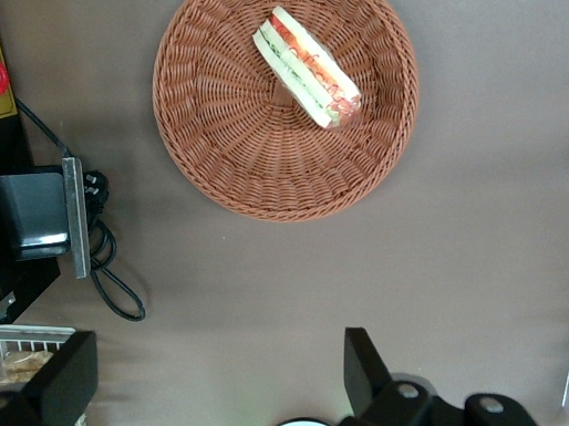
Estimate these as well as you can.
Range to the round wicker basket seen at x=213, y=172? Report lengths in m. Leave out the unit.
0.522
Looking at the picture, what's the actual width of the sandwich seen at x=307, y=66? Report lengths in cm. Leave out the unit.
5.3
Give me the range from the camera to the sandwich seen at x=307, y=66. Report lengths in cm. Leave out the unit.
42.3
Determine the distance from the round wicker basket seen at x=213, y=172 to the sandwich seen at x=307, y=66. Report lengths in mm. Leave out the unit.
180
